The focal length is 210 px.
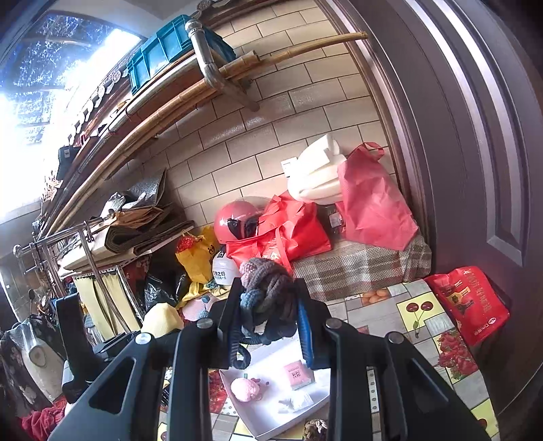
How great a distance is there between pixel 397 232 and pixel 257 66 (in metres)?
0.727

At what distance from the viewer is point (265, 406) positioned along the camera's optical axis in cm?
35.1

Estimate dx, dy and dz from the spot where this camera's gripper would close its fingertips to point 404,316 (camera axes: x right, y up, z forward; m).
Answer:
(0.372, -0.205, 0.326)

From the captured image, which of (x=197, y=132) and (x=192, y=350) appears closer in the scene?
(x=192, y=350)

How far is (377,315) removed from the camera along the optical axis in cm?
51.2

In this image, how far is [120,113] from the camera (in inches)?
24.41

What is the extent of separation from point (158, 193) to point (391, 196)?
3.786 feet

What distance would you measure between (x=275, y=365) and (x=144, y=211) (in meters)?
0.940

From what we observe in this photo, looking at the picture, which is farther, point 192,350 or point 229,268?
point 229,268

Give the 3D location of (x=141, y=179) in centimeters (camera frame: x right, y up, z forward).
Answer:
(-88.8, 34.7, 122.8)

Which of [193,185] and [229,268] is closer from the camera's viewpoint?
[229,268]

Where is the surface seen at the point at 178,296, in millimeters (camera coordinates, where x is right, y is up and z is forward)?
(-492, -366, 1020)

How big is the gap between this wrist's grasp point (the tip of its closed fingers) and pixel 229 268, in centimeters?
86.9

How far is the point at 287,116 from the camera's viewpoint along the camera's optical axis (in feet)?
3.045

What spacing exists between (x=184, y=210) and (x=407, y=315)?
49.11 inches

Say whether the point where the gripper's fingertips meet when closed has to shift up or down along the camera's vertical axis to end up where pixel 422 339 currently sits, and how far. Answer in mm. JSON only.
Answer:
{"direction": "down", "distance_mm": 232}

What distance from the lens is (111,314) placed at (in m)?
1.111

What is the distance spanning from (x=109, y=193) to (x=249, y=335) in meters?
1.873

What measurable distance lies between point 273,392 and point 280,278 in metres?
0.460

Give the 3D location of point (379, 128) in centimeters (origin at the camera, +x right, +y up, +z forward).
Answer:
(54.0, 49.2, 83.2)

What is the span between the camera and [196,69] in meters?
0.542

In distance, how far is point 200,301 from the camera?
101.0cm

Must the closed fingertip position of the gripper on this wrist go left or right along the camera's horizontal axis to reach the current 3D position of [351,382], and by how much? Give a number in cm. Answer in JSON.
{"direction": "right", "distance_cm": 2.3}

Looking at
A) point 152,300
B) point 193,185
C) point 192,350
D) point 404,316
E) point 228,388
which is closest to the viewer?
point 192,350

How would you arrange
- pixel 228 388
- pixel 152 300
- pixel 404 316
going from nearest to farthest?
1. pixel 228 388
2. pixel 404 316
3. pixel 152 300

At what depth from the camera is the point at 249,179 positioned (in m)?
1.071

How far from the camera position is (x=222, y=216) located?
0.947 m
